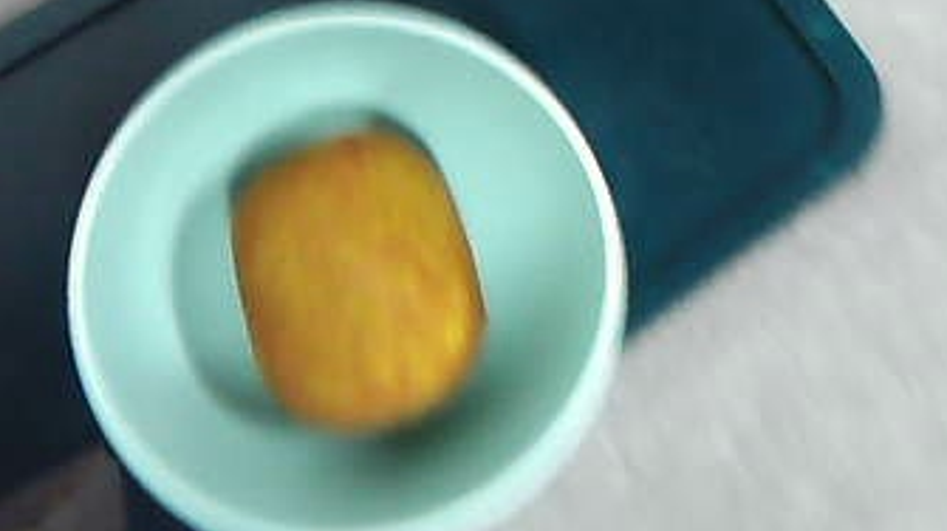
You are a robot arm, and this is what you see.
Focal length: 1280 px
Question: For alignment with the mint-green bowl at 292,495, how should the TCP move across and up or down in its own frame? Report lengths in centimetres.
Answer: 7 cm left, then 10 cm down

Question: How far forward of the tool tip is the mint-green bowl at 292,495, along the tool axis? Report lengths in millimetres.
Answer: 141 mm

